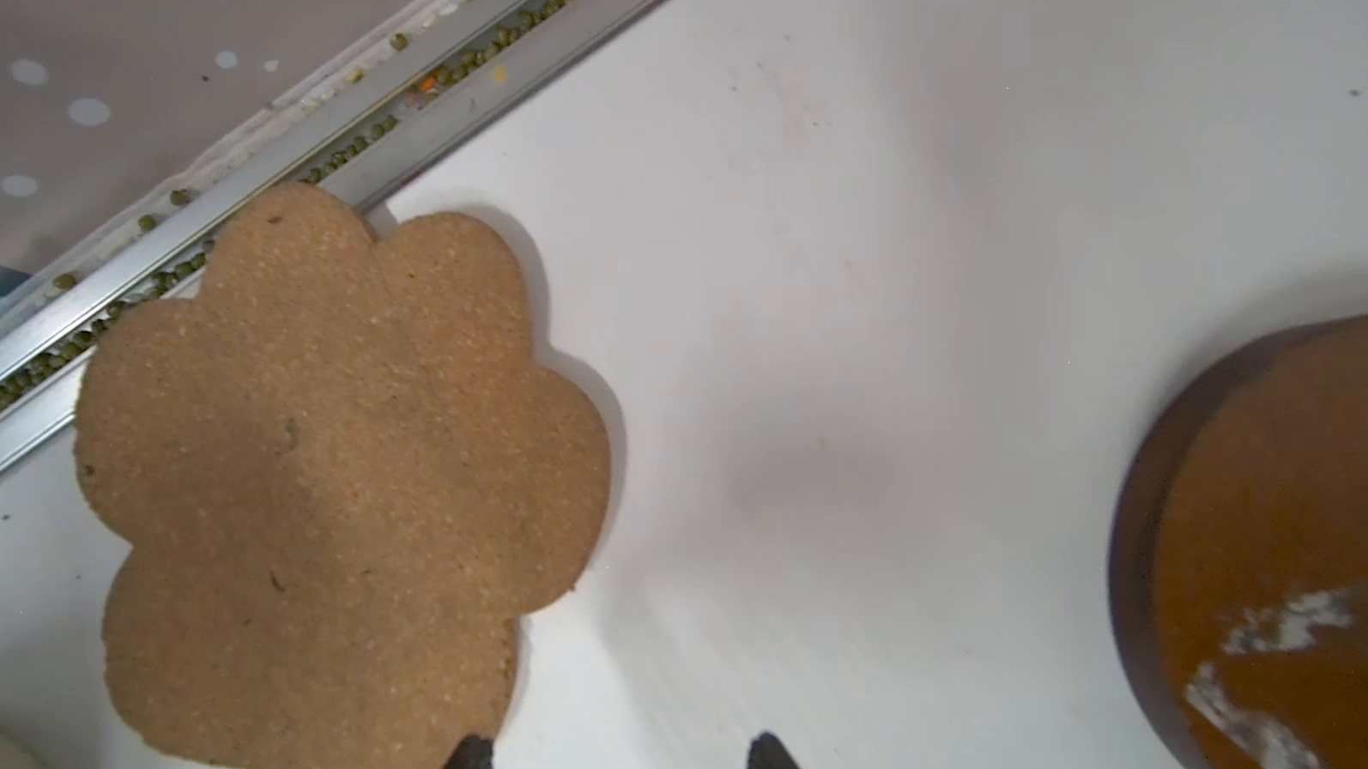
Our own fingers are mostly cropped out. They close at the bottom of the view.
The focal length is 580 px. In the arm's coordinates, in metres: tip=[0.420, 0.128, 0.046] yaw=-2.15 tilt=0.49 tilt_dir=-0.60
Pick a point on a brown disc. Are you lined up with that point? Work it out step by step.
Brown disc: pixel (1279, 517)
Where the gripper would land: (606, 676)
Gap right in the picture: about 0.141 m
Gap up in the picture: about 0.035 m
Picture right, in the arm's axes = (cos(yaw), sin(yaw)) = (cos(-2.15), sin(-2.15)) = (-0.547, -0.837)
Picture up, in the arm's axes = (-sin(yaw), cos(yaw)) = (0.837, -0.547)
Move = gap right * picture right + gap up * picture up = 0.141 * (-0.547, -0.837) + 0.035 * (0.837, -0.547) = (-0.048, -0.137) m
New position = tip + move = (0.420, 0.128) + (-0.048, -0.137) = (0.372, -0.009) m
Length of the move = sqrt((-0.048)^2 + (-0.137)^2) = 0.145 m
Lined up (within 0.02 m)? 0.145 >= 0.02, so no
